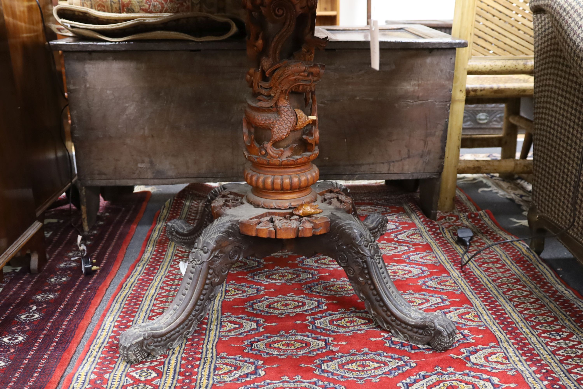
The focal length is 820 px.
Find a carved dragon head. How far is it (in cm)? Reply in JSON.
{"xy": [289, 80], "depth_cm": 175.8}
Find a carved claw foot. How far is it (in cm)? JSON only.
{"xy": [190, 292], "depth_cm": 176.7}
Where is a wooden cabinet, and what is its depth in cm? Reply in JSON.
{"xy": [186, 119], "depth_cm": 231.4}
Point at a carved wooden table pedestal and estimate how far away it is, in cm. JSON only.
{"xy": [278, 237], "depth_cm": 179.7}
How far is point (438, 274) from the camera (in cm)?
210.1
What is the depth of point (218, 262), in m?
1.800
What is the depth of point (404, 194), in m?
2.709
